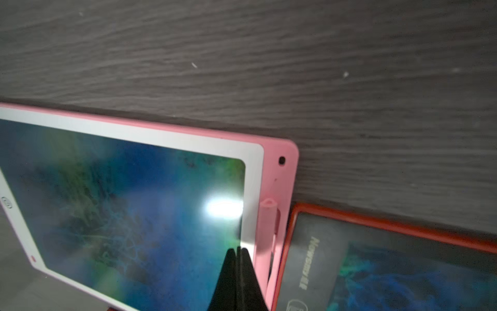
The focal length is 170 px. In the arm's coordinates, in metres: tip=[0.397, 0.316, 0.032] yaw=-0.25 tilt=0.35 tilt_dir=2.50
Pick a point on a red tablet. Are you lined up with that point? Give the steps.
Red tablet: pixel (358, 262)
Going straight down, the gripper lands at: (247, 245)
Error right in the picture ≈ 0.057 m
Error up in the picture ≈ 0.002 m
Picture right, in the arm's axes = (cos(yaw), sin(yaw)) = (cos(-0.25), sin(-0.25)) = (0.969, -0.247)
Picture up, in the arm's axes = (-sin(yaw), cos(yaw)) = (0.247, 0.969)
Move = error right × picture right + error up × picture up = 0.057 × (0.969, -0.247) + 0.002 × (0.247, 0.969) = (0.056, -0.012) m
Target = tip + move = (0.397, 0.316) + (0.056, -0.012) = (0.453, 0.304) m
Length of the move = √(0.056² + (-0.012)²) = 0.057 m
Lined up (within 0.02 m)? 0.057 ≥ 0.02, so no
